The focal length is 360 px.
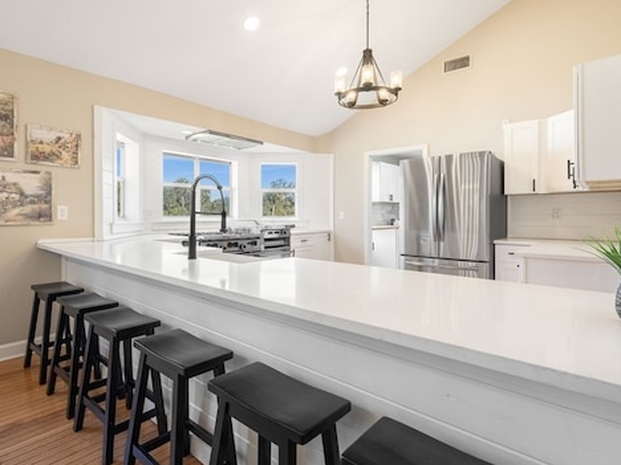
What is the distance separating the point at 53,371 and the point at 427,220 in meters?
3.70

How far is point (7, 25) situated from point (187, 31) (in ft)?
4.40

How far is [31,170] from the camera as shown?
277 cm

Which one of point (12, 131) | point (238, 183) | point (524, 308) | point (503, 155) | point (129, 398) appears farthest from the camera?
point (238, 183)

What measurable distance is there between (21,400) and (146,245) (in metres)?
1.31

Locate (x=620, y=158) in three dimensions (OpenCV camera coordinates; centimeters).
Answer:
(191, -47, 235)

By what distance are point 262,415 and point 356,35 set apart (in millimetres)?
4017

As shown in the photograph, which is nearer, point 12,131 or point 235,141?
point 12,131

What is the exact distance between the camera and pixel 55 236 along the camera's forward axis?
293 cm

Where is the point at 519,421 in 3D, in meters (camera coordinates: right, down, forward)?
(0.48, 0.44, 0.89)

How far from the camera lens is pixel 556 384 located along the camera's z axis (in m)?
0.71

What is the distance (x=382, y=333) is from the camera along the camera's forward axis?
3.02 feet

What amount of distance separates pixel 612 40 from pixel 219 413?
4.70 metres

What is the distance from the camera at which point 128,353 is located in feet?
6.44

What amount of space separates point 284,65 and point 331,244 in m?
2.81

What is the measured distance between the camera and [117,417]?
2.04 meters

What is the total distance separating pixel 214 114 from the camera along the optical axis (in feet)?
13.8

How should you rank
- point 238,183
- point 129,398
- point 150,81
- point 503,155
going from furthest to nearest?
point 238,183, point 503,155, point 150,81, point 129,398

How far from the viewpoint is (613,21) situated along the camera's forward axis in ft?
11.8

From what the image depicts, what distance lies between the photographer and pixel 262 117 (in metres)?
4.76

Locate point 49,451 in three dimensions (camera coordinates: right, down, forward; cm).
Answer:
(-133, 111, 175)

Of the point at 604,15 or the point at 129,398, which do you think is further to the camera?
the point at 604,15

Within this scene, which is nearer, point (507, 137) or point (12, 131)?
point (12, 131)
